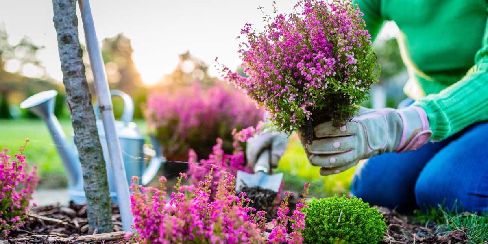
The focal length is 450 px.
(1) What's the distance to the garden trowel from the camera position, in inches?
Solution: around 34.5 inches
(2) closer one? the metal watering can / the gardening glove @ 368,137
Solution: the gardening glove
